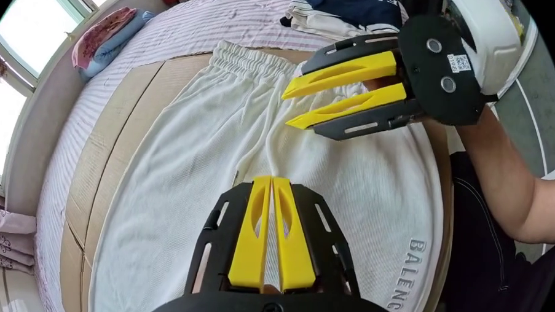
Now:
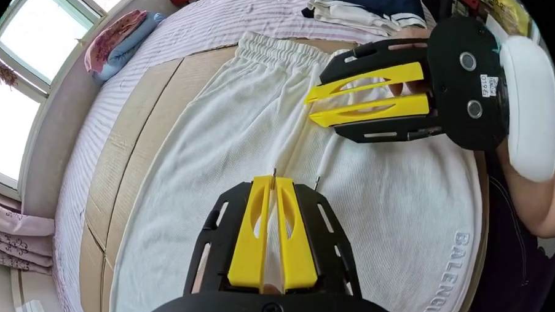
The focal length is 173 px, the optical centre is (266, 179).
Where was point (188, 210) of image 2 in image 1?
[159, 211]
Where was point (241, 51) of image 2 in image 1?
[215, 60]
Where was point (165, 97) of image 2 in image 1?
[143, 100]
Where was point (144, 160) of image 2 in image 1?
[122, 161]
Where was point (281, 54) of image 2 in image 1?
[250, 64]
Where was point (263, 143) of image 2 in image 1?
[226, 150]
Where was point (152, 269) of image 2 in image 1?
[126, 266]
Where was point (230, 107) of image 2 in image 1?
[200, 115]
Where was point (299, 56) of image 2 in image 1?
[267, 67]
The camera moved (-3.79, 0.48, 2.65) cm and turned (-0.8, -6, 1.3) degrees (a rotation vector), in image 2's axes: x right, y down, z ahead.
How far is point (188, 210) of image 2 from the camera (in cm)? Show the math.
Match in image 1: (159, 211)
Lens distortion: too large to triangulate
Estimated depth ~ 34.0 cm
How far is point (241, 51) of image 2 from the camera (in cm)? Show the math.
Match in image 1: (215, 60)
Lens distortion: too large to triangulate
Estimated depth ~ 37.0 cm
